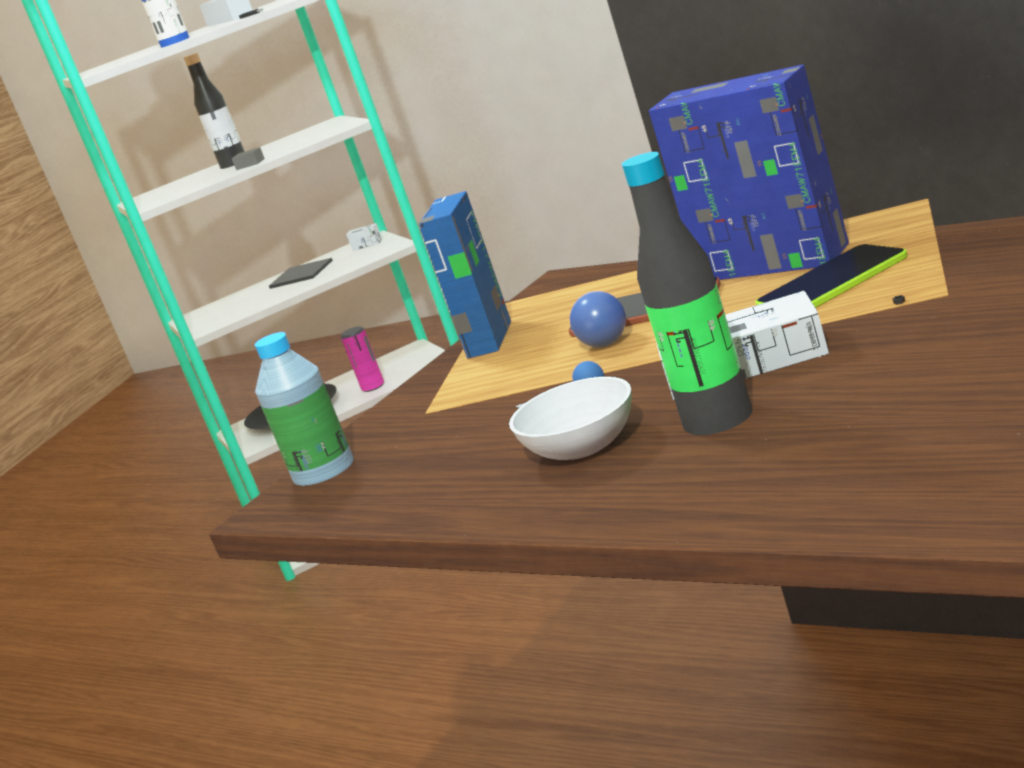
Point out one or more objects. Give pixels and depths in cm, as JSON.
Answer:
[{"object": "bowl", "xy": [571, 414], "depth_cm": 127.7}]

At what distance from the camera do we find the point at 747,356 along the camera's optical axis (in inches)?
49.43

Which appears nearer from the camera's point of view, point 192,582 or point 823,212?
point 823,212

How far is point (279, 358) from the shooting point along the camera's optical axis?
134.1 centimetres

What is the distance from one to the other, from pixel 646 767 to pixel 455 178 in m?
2.484

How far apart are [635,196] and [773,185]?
35.9 centimetres

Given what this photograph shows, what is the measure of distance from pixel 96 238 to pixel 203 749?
8.786 ft

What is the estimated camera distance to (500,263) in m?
4.289

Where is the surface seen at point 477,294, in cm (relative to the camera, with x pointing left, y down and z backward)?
(3.7, -9.5, -152.5)

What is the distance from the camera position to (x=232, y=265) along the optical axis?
15.184 feet

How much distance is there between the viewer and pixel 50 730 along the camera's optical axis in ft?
8.970

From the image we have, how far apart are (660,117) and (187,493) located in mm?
2492

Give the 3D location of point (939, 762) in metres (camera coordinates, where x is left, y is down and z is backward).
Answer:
(-0.552, 0.489, -1.855)

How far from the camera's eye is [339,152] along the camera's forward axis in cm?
431.1

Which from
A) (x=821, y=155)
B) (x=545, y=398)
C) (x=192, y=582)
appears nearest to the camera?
(x=545, y=398)

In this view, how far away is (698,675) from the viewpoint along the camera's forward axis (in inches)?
86.98

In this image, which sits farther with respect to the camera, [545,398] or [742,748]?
[742,748]

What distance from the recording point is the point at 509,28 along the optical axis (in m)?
3.956
